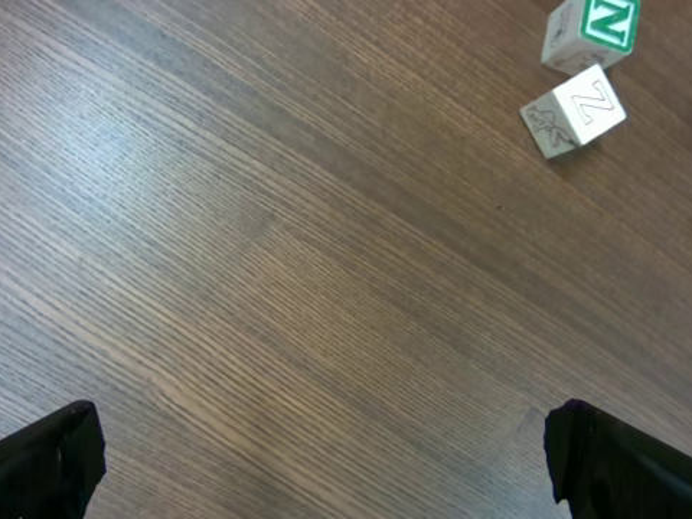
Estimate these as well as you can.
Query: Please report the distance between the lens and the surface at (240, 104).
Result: 22 centimeters
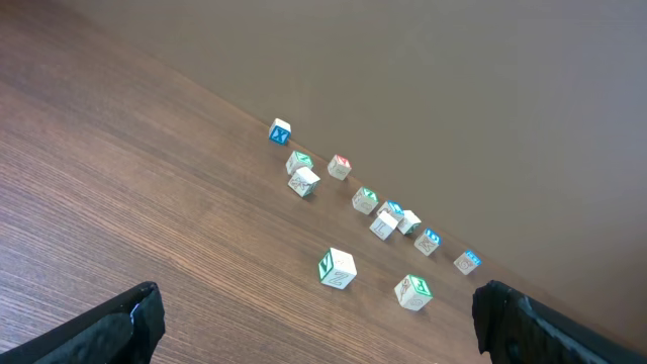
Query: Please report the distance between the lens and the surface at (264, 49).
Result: 56 centimeters
